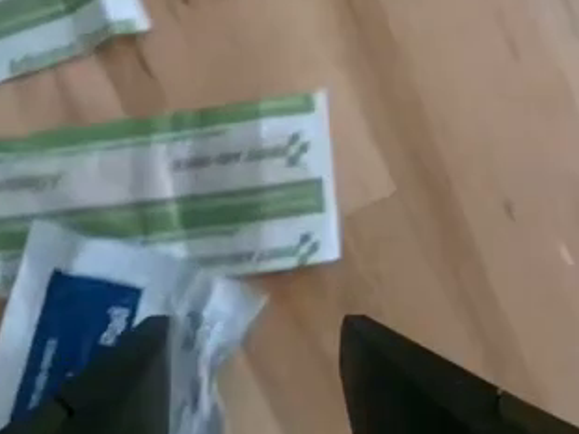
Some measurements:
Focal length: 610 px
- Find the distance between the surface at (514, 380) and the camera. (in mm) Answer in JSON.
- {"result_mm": 133}
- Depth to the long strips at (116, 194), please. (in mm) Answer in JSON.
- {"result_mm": 114}
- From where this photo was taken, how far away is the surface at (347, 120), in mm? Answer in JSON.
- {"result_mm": 127}
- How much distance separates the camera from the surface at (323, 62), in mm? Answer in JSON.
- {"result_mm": 126}
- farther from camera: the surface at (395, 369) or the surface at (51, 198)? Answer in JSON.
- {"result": "surface at (51, 198)"}
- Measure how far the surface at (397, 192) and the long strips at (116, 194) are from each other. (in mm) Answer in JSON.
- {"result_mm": 58}
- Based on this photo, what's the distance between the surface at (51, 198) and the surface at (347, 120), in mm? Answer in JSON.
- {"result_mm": 62}
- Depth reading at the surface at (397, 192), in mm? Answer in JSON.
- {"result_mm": 129}
